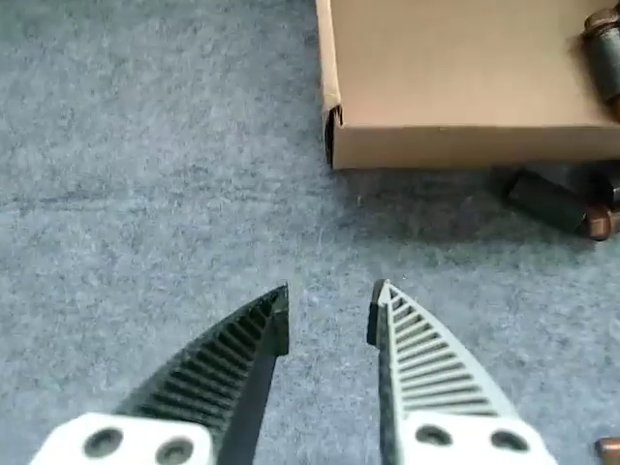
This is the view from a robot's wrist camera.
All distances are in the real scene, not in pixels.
> How far is point column 195, row 356 located from point column 522, row 183? Reply in plain English.
roughly 0.169 metres
> how far point column 418, row 394 from point column 399, row 392
Reply in plain English.
approx 0.003 metres
> So how far away from us is point column 424, row 91 in this picture? Reply in plain English.
It's about 0.206 metres away.
> How far does the camera sit from point column 399, row 392? Reply in plain English.
Maybe 0.086 metres.
